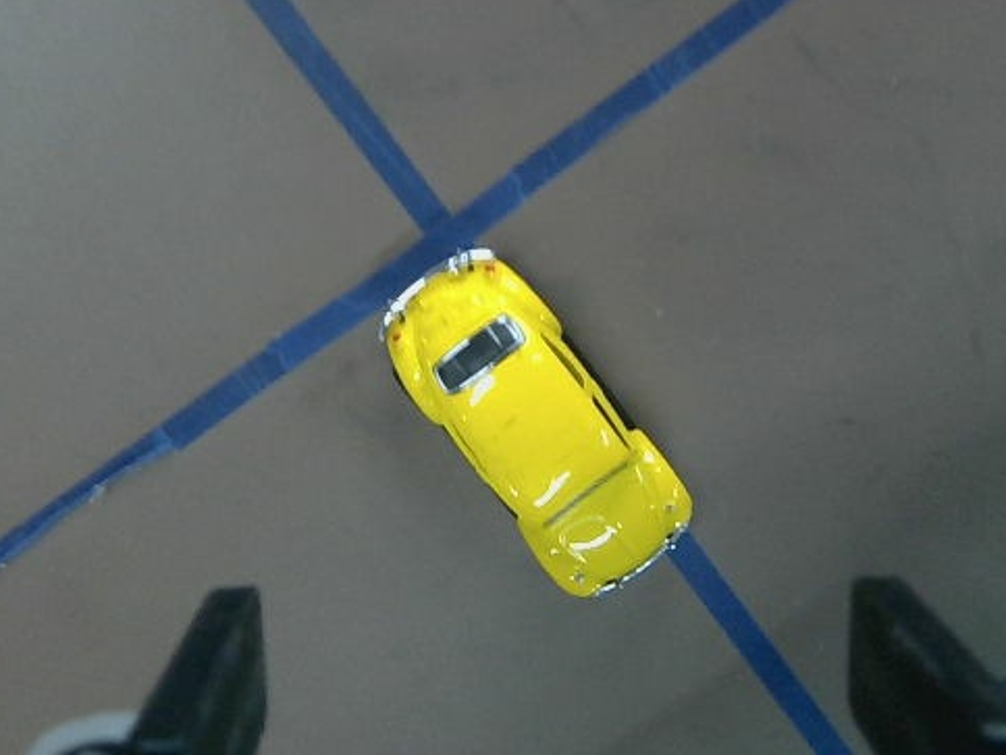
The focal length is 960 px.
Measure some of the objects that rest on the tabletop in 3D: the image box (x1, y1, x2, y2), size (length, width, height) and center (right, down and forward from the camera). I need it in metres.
1. yellow toy car: [378, 250, 692, 597]; [0.104, 0.046, 0.035]; [0.009, 0.013, 0.281] m

